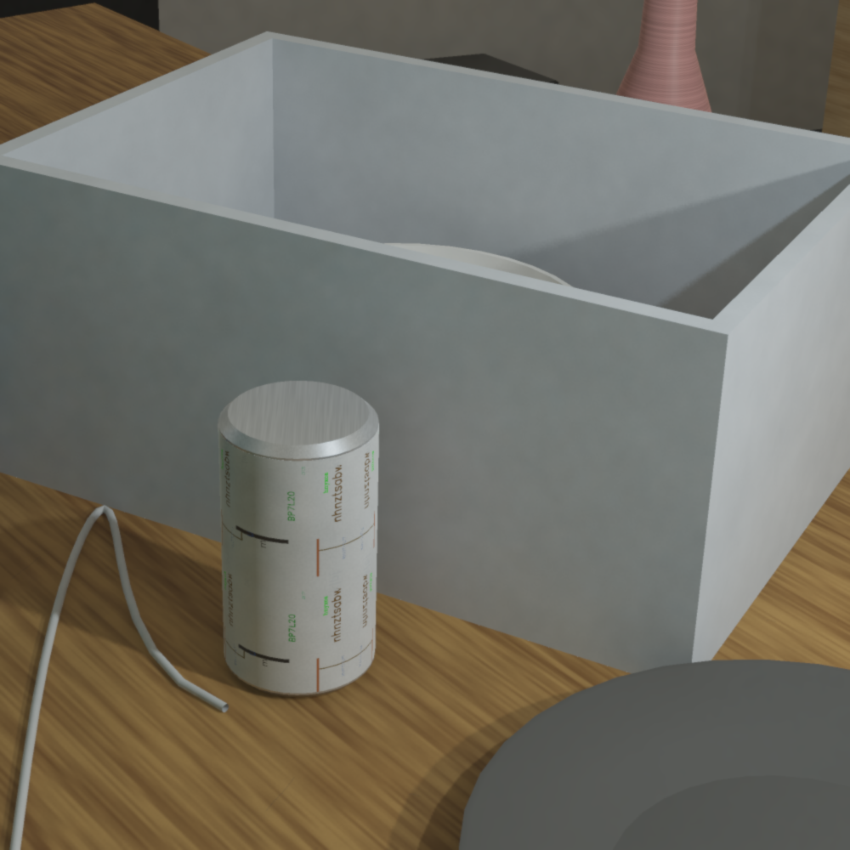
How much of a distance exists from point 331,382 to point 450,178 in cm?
26.0

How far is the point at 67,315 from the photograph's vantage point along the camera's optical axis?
901 millimetres

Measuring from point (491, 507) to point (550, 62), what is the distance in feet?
11.083

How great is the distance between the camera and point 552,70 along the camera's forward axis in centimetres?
410.0

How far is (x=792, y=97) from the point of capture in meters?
4.380

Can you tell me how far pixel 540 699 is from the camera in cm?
80.4

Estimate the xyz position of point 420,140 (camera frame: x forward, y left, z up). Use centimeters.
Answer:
(106.2, 0.3, 16.1)

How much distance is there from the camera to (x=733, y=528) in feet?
2.670

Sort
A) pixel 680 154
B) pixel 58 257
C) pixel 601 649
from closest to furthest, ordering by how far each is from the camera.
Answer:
pixel 601 649 < pixel 58 257 < pixel 680 154

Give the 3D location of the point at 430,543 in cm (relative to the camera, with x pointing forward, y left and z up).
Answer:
(84.9, -0.2, -5.4)

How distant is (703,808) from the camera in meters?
0.736

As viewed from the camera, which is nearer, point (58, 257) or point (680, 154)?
point (58, 257)

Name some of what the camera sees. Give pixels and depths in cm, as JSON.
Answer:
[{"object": "can", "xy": [298, 536], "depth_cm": 76.0}]

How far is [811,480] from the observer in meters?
0.924

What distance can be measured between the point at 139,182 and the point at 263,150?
12.3 centimetres

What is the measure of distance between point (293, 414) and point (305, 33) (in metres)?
3.179

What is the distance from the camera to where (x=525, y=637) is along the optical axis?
844 millimetres

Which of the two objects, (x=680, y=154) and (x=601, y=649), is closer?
(x=601, y=649)
